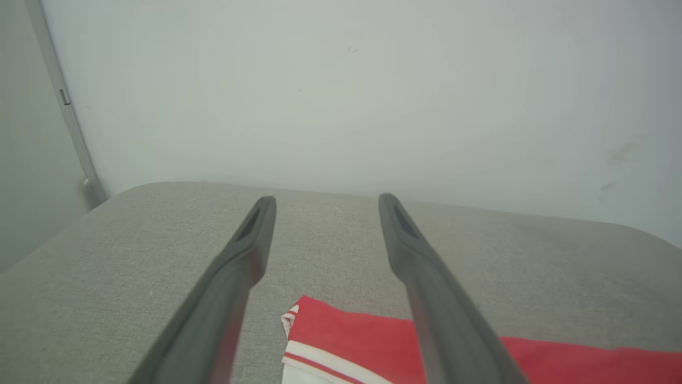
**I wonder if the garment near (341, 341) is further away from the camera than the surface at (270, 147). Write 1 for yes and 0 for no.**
0

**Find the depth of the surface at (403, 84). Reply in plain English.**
The scene depth at the surface at (403, 84) is 58.4 centimetres.

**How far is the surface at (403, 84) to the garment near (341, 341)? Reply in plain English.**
The vector from the surface at (403, 84) to the garment near (341, 341) has a length of 52.4 centimetres.

